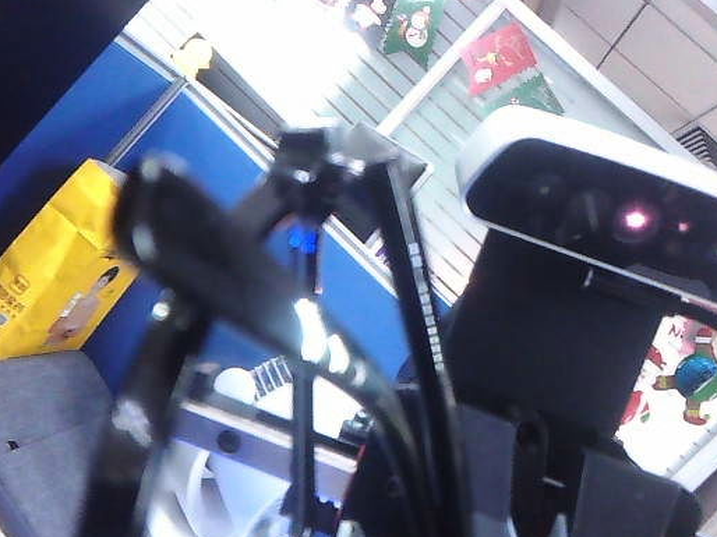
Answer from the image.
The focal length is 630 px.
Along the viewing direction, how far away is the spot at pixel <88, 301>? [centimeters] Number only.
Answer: 79.5
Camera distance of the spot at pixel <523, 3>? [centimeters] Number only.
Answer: 208.1
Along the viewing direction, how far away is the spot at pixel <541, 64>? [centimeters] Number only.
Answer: 200.6
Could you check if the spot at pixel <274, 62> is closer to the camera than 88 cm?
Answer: No.
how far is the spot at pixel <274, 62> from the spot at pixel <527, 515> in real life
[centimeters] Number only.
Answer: 204.9
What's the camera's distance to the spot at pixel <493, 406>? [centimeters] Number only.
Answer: 15.2
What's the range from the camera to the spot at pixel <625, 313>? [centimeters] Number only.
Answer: 15.3
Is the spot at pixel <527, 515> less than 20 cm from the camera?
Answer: Yes.
